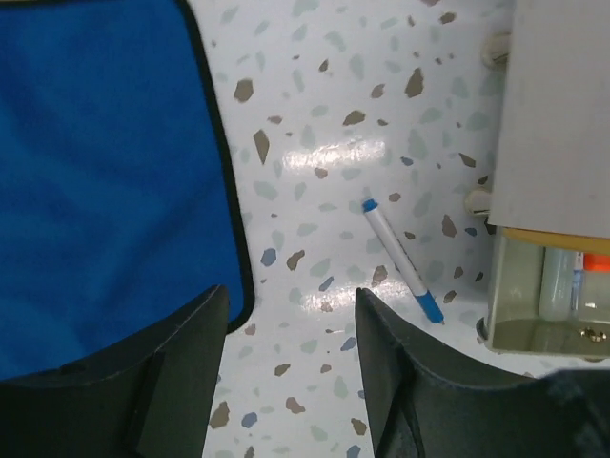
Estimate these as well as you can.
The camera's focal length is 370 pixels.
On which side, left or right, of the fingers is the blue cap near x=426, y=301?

right

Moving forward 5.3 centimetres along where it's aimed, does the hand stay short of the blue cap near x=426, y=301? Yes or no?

yes

